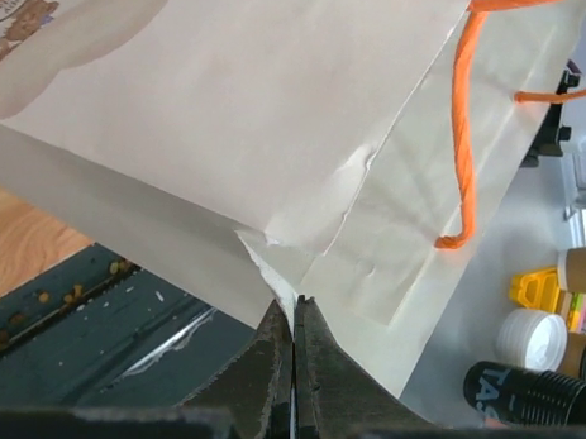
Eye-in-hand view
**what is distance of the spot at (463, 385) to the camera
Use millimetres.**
Approximately 700 mm

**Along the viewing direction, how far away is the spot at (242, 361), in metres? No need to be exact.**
Approximately 0.10 m

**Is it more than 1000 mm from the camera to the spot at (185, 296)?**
No

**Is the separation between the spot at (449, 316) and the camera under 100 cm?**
Yes

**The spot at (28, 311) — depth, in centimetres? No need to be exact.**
Approximately 38 cm

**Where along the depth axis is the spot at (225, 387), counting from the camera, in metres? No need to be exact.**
Approximately 0.08 m

